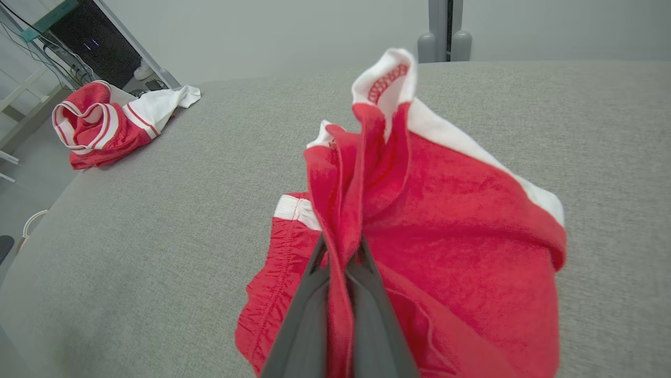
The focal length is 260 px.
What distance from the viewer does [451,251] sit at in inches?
5.25

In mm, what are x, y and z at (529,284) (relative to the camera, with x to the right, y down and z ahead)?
(95, 36, 125)

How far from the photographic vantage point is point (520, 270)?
12.7cm

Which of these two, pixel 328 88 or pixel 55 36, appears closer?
pixel 328 88

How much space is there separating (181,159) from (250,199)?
0.148 m

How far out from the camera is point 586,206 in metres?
0.161

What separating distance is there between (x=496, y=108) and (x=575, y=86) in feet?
0.235

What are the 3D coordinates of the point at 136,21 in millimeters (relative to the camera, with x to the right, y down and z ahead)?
(-638, -606, 793)

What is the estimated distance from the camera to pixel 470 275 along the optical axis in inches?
5.08

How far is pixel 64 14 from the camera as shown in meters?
1.281

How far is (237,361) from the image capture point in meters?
0.178

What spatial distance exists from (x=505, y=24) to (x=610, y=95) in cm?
39.6

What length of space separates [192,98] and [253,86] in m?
0.115

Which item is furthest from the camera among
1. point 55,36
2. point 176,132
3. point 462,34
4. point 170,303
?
point 55,36

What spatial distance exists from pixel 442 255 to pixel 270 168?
19.0cm

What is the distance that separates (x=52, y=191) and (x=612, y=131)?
246.2 centimetres

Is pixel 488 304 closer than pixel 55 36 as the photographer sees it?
Yes

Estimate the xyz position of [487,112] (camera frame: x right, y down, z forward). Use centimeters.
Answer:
(13.4, -8.7, 22.6)

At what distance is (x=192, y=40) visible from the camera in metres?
0.789

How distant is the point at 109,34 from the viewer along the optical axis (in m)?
1.478

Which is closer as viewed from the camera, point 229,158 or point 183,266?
point 183,266

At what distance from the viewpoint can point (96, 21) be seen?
1406 millimetres

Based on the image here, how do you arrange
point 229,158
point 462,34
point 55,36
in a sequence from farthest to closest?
point 55,36 > point 462,34 > point 229,158
